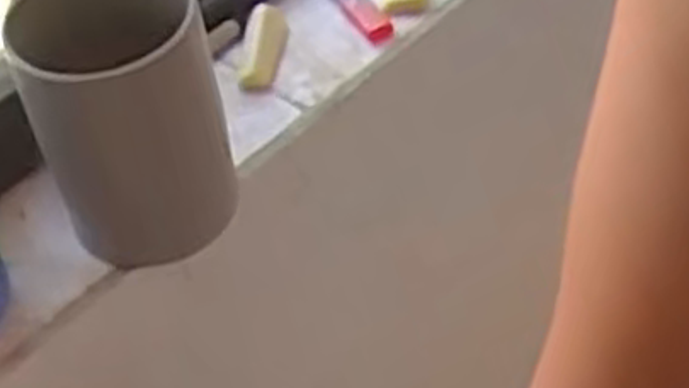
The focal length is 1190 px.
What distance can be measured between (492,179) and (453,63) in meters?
0.155

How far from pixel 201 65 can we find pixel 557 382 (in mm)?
334

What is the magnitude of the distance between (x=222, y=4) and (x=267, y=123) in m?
0.098

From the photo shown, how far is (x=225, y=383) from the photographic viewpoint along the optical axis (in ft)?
2.908

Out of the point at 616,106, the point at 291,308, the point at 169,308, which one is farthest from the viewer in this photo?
the point at 291,308

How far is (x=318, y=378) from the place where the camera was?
3.111 ft

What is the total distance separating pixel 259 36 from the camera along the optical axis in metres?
0.814

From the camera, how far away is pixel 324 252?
0.883 meters

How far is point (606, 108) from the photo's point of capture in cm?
32.8

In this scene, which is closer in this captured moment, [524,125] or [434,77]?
[434,77]

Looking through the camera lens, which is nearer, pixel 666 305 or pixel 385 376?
pixel 666 305

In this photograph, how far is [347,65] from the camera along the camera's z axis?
81.1cm

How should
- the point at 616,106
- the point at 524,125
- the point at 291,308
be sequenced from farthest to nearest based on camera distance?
the point at 524,125
the point at 291,308
the point at 616,106

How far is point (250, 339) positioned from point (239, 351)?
12mm

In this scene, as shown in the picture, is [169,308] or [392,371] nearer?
[169,308]

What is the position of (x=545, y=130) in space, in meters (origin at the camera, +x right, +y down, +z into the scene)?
(0.172, -0.055, 1.016)

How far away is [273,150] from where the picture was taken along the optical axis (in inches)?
30.20

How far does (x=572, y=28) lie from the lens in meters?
0.977

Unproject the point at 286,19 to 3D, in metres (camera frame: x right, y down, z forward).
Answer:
(-0.040, -0.120, 0.824)

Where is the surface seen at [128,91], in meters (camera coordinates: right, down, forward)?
(-0.106, -0.051, 0.598)

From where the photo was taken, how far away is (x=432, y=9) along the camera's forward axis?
0.831 m

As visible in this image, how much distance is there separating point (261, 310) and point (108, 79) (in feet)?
1.053

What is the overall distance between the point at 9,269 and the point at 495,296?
1.583ft
